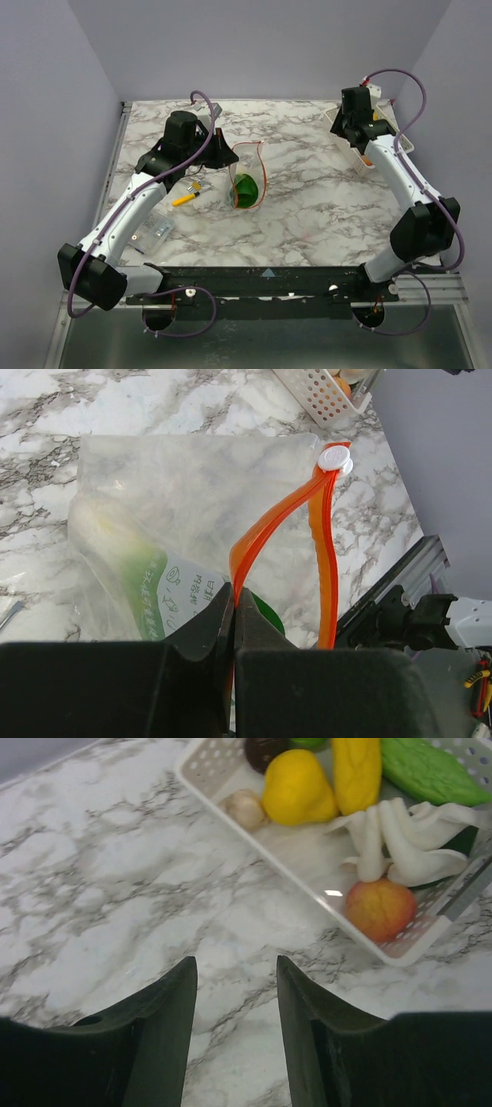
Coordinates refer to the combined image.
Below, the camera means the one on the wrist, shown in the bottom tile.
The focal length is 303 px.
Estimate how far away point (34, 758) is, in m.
0.40
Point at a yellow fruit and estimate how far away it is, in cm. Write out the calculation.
Pixel: (296, 788)
Edges: (278, 756), (308, 823)
Span in pixels = √((308 − 278)² + (823 − 756)²) = 73 px
True span ≈ 7.6 cm
Distance from the camera = focal length × true span / span in pixels = 303 × 7.6 / 73 = 31.5 cm
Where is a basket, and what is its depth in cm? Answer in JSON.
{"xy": [205, 762], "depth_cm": 32.0}
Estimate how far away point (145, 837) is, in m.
0.38
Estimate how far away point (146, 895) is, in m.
0.38
